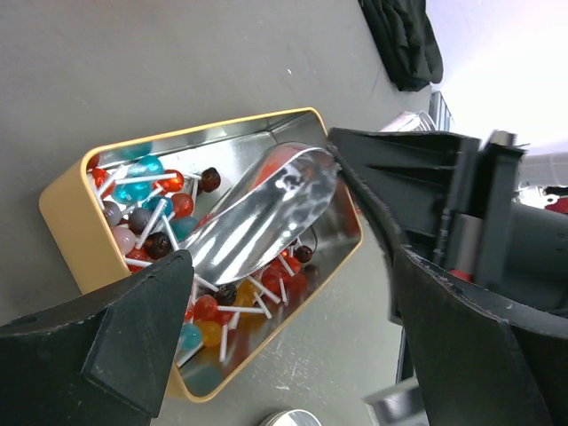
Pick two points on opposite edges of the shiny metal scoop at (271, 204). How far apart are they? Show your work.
True span ≈ 10.2 cm
Endpoints: (203, 278), (324, 149)
Span in pixels = sqrt((324 - 203)^2 + (278 - 149)^2) = 177 px
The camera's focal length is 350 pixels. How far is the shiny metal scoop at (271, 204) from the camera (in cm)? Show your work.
Distance from the camera = focal length * true span / span in pixels = 350 * 10.2 / 177 = 20.2 cm
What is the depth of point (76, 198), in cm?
13.6
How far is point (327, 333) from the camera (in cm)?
30.2
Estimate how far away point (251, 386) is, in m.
0.23
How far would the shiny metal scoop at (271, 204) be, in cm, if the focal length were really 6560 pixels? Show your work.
Distance from the camera = focal length * true span / span in pixels = 6560 * 10.2 / 177 = 378.0 cm
